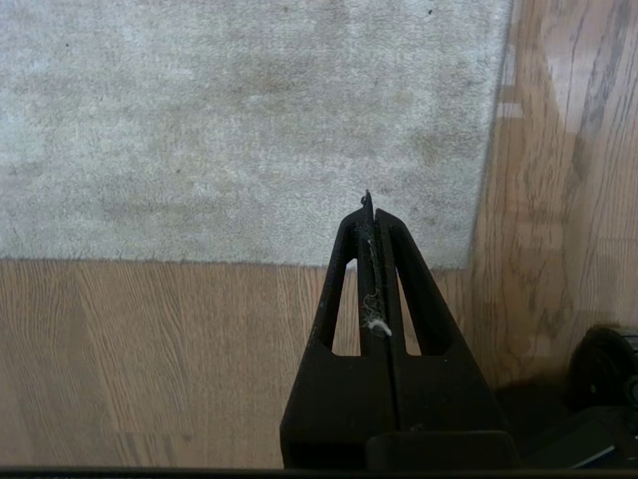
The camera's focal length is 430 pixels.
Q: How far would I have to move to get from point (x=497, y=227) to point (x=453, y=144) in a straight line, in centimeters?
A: 11.7 centimeters.
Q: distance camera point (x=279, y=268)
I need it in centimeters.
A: 52.2 centimeters.
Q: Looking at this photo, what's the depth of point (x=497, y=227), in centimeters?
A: 49.2 centimeters.
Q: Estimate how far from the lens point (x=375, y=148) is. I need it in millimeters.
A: 455 millimeters.
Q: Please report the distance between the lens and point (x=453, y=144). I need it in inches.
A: 17.7 inches.
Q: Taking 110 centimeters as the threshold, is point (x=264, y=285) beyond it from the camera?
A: Nope.
